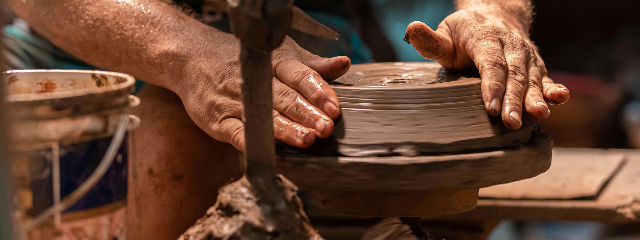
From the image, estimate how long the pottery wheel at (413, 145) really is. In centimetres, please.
29 centimetres

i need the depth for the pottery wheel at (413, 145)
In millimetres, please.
742 millimetres

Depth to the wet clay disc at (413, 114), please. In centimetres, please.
76 centimetres

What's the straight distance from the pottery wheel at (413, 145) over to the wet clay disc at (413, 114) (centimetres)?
4 centimetres

